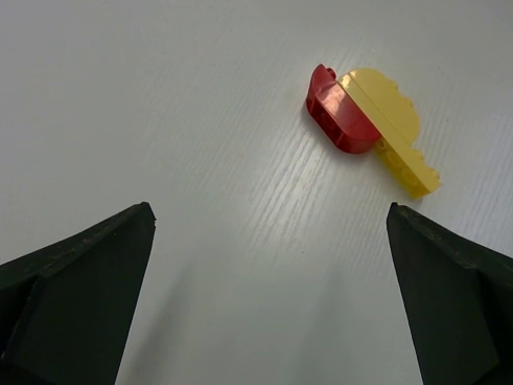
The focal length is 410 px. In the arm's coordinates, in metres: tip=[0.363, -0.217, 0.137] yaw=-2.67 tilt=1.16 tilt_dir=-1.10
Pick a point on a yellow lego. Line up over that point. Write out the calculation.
Yellow lego: at (393, 129)
Where the gripper would land: (277, 249)
Gap right in the image ≈ 0.075 m
Gap up in the image ≈ 0.072 m
Image right, in the arm's axes = (cos(yaw), sin(yaw)) = (cos(-2.67), sin(-2.67)) = (-0.891, -0.454)
Image up, in the arm's axes = (-sin(yaw), cos(yaw)) = (0.454, -0.891)
Move = gap right * image right + gap up * image up = 0.075 * (-0.891, -0.454) + 0.072 * (0.454, -0.891) = (-0.034, -0.098) m
New position = tip + move = (0.363, -0.217) + (-0.034, -0.098) = (0.329, -0.315) m
Distance to move = sqrt((-0.034)^2 + (-0.098)^2) = 0.104 m
Already lined up (within 0.02 m)? 0.104 >= 0.02, so no
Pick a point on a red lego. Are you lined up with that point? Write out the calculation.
Red lego: at (337, 113)
Where the gripper would land: (277, 249)
Gap right in the image ≈ 0.040 m
Gap up in the image ≈ 0.083 m
Image right, in the arm's axes = (cos(yaw), sin(yaw)) = (cos(-2.67), sin(-2.67)) = (-0.891, -0.454)
Image up, in the arm's axes = (-sin(yaw), cos(yaw)) = (0.454, -0.891)
Move = gap right * image right + gap up * image up = 0.040 * (-0.891, -0.454) + 0.083 * (0.454, -0.891) = (0.002, -0.092) m
New position = tip + move = (0.363, -0.217) + (0.002, -0.092) = (0.365, -0.309) m
Distance to move = sqrt(0.002^2 + (-0.092)^2) = 0.092 m
Lined up (within 0.02 m)? 0.092 >= 0.02, so no
